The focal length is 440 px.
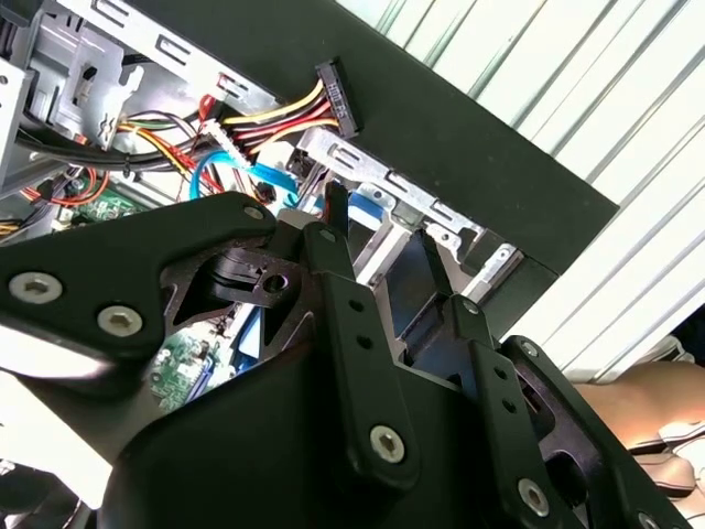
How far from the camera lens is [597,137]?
1.091 ft

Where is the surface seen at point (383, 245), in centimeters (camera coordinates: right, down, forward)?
(1.5, -0.8, 19.9)

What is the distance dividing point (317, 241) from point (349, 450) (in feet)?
0.20

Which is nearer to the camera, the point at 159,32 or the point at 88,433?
the point at 88,433

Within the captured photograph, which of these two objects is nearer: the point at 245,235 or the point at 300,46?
the point at 245,235

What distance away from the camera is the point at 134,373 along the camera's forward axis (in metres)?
0.06

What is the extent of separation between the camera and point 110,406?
0.214 feet

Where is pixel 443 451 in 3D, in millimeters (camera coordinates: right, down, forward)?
(17, 34, 78)

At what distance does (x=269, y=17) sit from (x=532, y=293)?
5.80 inches

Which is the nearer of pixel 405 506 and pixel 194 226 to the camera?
pixel 405 506

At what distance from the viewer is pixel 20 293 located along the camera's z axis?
2.38 inches

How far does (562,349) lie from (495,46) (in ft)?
0.94

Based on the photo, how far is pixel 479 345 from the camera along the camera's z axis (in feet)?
0.34

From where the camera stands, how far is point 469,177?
0.538ft

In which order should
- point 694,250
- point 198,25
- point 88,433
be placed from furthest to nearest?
point 694,250
point 198,25
point 88,433

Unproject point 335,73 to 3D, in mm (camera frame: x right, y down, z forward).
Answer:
(-5, -59, 134)

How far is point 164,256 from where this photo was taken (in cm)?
8.1

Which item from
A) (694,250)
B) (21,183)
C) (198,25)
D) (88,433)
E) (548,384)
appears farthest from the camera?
(694,250)

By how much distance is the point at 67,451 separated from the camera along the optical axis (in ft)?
0.20

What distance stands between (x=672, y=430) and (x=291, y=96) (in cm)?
58.5

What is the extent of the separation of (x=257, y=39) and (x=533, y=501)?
14.6 cm

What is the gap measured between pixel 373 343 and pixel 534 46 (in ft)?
1.00

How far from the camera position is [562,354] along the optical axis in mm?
427
